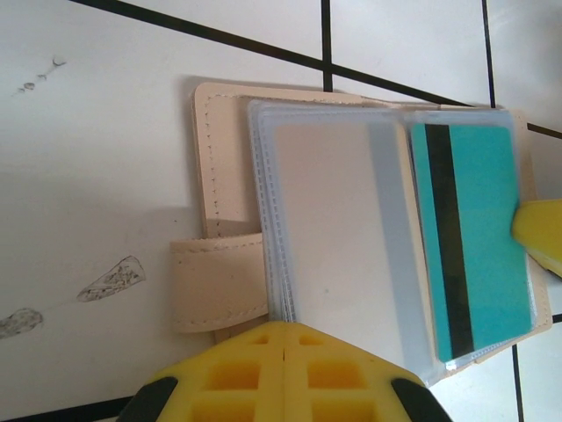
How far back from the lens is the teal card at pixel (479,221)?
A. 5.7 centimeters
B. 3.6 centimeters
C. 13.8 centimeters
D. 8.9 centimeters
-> C.
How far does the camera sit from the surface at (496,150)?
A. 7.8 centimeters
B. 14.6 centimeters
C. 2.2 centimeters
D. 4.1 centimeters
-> B.
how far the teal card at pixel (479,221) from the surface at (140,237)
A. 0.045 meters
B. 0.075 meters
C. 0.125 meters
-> C.
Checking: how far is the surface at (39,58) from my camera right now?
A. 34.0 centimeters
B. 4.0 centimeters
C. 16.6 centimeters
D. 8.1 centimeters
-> D.
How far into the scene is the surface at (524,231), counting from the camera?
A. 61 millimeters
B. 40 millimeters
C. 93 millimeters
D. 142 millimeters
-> D.
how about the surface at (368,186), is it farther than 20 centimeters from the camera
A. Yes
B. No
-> B.
